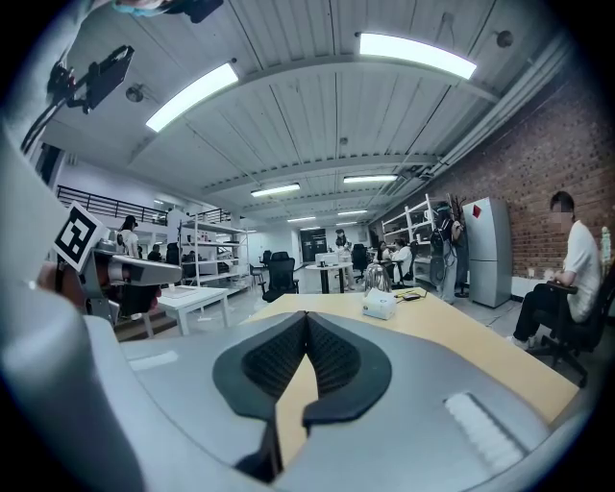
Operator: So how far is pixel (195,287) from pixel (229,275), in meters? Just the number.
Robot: 2.243
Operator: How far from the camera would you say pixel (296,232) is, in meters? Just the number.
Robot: 5.521
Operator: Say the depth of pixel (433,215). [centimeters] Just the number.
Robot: 238.7
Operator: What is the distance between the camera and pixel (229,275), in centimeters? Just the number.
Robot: 334.8
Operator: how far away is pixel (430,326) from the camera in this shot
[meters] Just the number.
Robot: 0.402
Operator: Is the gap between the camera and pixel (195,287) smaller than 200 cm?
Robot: yep
